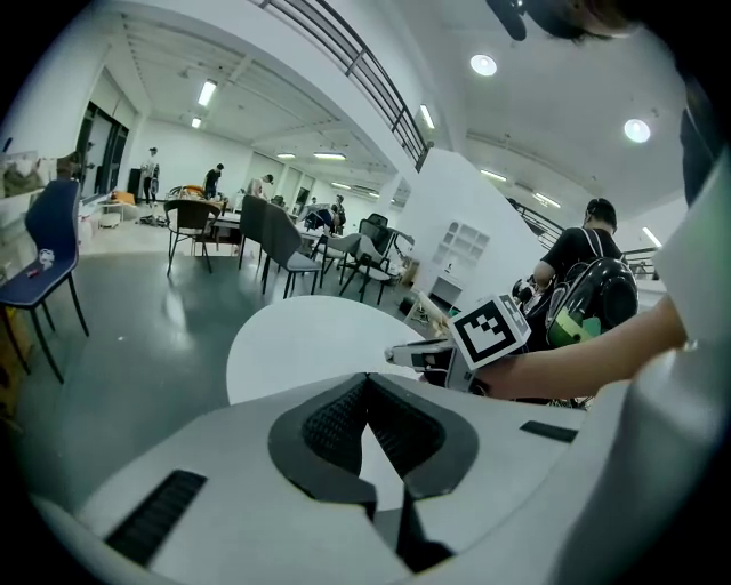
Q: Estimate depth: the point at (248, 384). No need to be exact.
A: 8 in.
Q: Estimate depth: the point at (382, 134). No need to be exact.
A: 104 in.
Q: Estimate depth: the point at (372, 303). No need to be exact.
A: 98 in.
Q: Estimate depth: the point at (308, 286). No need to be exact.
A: 85 in.
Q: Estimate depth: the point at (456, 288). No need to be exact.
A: 160 in.
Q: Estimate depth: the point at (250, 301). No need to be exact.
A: 55 in.
